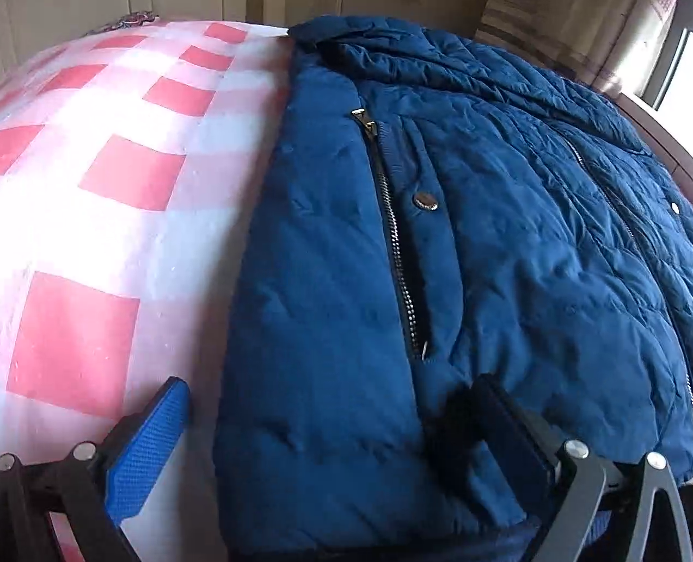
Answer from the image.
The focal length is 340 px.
* **distance from camera to the pocket zipper at (396, 255) (centimetres):** 14.8
* **far object point (307, 429) vs the blue puffer jacket at (495, 255):** blue puffer jacket at (495, 255)
* **sensor-to-point (551, 43) distance (centimetres):** 63.0
